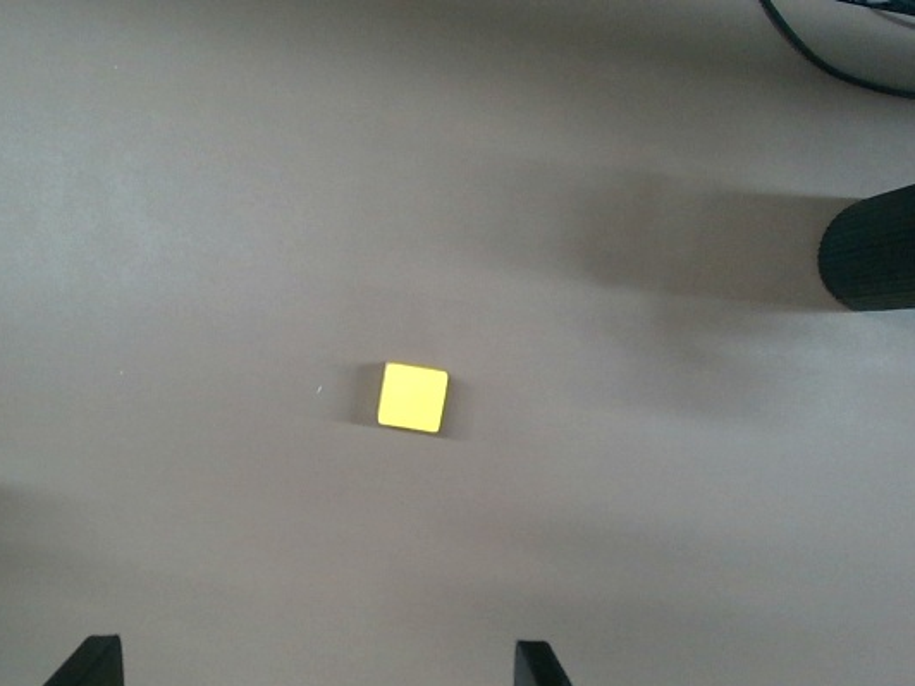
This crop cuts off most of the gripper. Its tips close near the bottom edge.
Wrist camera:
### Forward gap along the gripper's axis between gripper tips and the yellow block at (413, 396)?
Still 376 mm.

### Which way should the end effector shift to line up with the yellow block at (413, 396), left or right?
I'm going with right.

